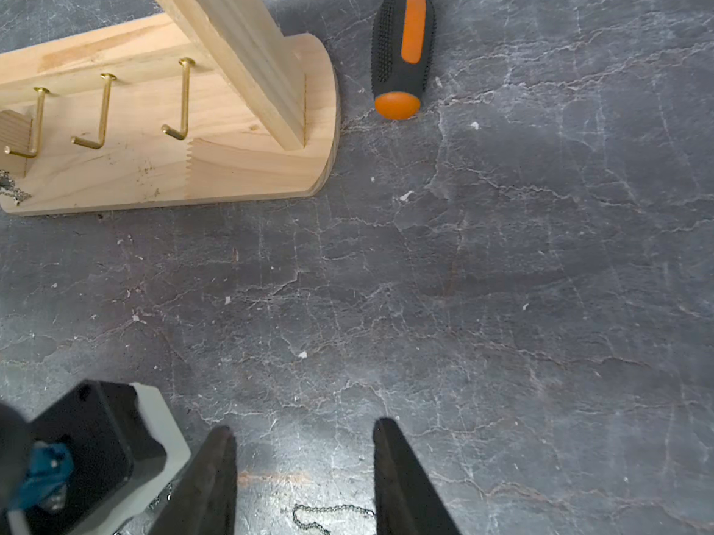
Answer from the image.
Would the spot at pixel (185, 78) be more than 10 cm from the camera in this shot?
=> yes
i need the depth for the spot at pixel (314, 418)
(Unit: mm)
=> 217 mm
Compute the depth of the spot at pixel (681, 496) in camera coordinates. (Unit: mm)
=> 189 mm
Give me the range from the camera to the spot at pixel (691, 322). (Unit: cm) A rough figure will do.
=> 19 cm
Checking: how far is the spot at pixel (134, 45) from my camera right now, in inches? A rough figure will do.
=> 6 in
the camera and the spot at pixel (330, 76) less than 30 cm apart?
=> yes
